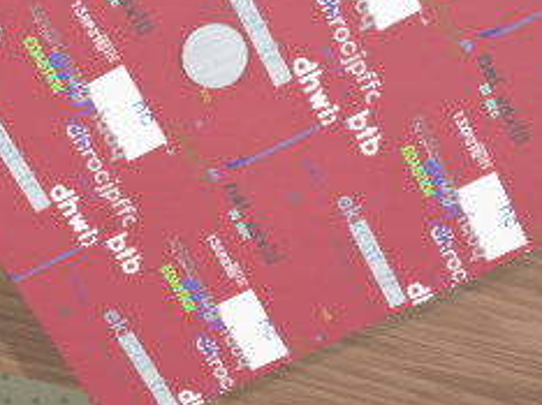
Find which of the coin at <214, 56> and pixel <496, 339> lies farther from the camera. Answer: pixel <496, 339>
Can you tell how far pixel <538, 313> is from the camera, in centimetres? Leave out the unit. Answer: 41
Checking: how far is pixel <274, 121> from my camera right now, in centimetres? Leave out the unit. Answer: 30
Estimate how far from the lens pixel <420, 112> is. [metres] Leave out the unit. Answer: 0.30
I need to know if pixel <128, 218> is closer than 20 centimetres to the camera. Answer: no
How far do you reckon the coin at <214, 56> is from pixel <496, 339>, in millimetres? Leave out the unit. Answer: 208
